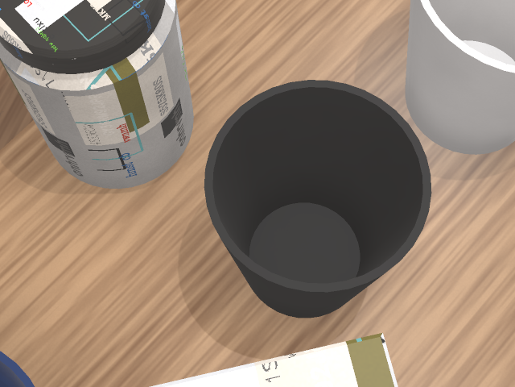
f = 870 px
I want to know how far the cup near (316, 193) is from the camera.
Depth: 39.0 cm.

I want to know how far the point at (84, 8) is from the camera.
Depth: 29.7 cm.

I want to know how far the point at (442, 339) is from the camera.
Depth: 38.2 cm.

I want to know how far the point at (179, 2) is from the camera.
Depth: 44.2 cm.

I want to know how far the point at (219, 53) is from the camera.
Depth: 43.2 cm.

I want to know how far the point at (255, 88) is from the camera.
Depth: 42.5 cm.

Depth of the point at (7, 125) minus depth of the point at (153, 9)?
The point at (7, 125) is 11.9 cm farther back.

I need the actual distance from the cup near (316, 193) to the point at (255, 88), not the on-screen one.
My estimate is 6.8 cm.

